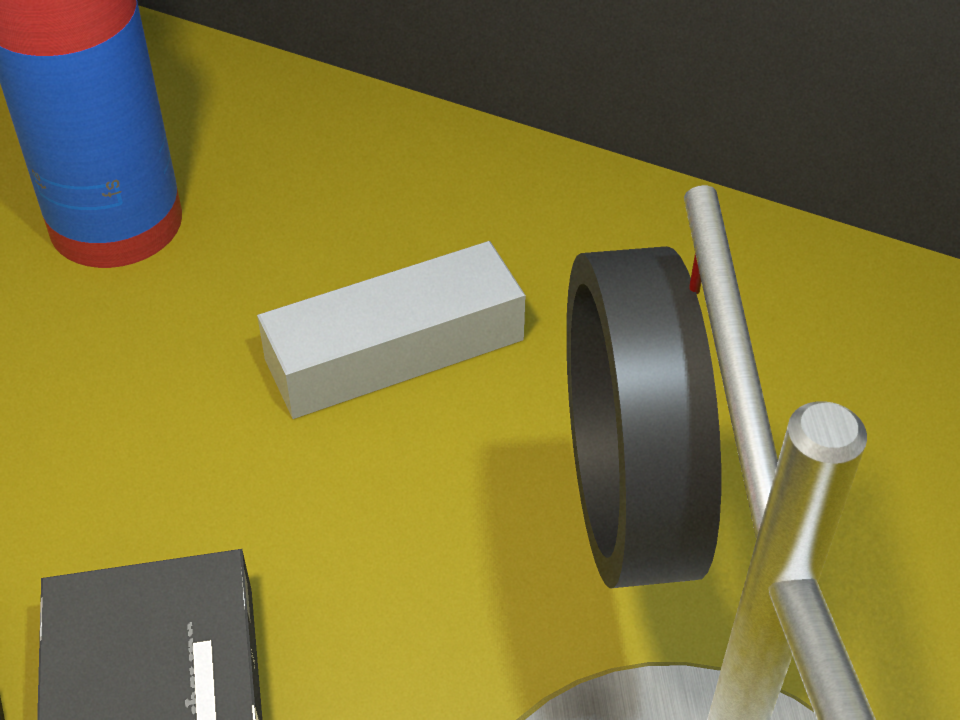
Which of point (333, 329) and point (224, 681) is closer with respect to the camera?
point (224, 681)

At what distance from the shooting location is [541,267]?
0.608 m

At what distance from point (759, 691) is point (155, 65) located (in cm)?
49.1

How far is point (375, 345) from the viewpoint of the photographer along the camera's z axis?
542 mm

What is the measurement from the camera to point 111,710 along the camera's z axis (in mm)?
443

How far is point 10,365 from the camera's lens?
0.571 meters

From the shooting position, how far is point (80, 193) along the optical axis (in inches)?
22.60

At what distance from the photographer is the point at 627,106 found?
634 millimetres

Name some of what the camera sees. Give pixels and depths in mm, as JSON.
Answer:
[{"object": "block", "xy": [392, 328], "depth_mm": 546}]

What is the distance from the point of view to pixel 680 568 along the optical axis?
36.9 centimetres

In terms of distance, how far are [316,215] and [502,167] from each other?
89mm

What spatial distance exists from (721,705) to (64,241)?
0.379m

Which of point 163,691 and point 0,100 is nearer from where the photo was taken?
point 163,691

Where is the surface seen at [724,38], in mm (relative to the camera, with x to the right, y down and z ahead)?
(101, -133, 586)

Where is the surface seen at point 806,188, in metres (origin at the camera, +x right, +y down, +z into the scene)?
(0.144, -0.075, 0.622)

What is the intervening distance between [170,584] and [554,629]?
133 mm

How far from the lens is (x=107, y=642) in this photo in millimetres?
458

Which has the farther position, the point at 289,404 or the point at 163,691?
the point at 289,404
